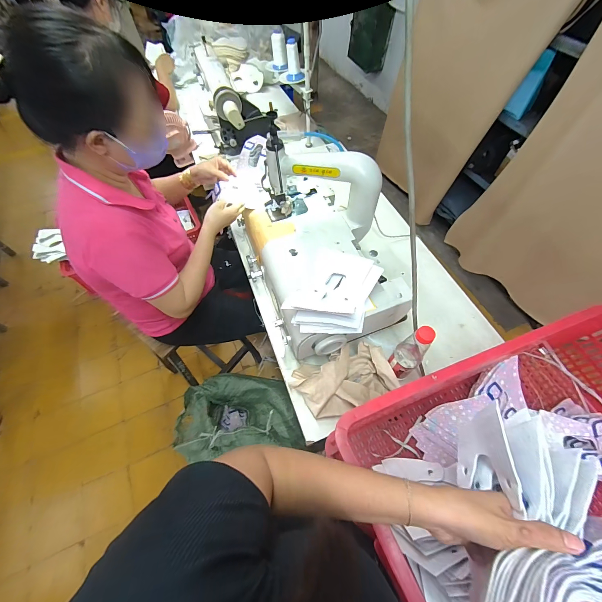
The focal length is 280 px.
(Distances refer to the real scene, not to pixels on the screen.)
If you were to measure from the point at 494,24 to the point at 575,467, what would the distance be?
1563 mm

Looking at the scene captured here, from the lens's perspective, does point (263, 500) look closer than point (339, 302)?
Yes

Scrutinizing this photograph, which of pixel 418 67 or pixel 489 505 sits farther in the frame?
pixel 418 67

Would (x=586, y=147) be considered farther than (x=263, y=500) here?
Yes

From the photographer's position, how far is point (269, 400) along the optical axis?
97.4cm

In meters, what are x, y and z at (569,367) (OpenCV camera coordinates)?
(0.616, 0.153, 0.649)

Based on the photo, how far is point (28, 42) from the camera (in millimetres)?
376

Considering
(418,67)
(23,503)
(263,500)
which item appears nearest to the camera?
(263,500)

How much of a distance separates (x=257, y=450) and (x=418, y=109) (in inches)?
70.66

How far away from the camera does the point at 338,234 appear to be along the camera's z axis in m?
0.70

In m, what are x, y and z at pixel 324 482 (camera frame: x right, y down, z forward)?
(0.026, 0.205, 0.318)

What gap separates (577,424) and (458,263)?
1.26 m

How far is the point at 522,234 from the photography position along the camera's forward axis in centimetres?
132.3

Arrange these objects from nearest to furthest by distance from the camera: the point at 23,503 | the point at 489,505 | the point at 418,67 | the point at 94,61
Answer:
the point at 489,505, the point at 94,61, the point at 23,503, the point at 418,67

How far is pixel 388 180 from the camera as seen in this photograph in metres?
2.05

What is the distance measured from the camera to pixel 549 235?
1256 millimetres

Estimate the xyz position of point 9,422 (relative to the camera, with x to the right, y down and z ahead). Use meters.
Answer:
(-1.362, 0.567, 1.323)

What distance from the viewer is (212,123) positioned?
1206mm

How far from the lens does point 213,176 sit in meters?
0.79

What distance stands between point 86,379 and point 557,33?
2.43 meters

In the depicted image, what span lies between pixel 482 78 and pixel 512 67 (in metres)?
0.12

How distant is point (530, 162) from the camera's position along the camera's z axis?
1.16 m

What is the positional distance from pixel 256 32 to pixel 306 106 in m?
1.31
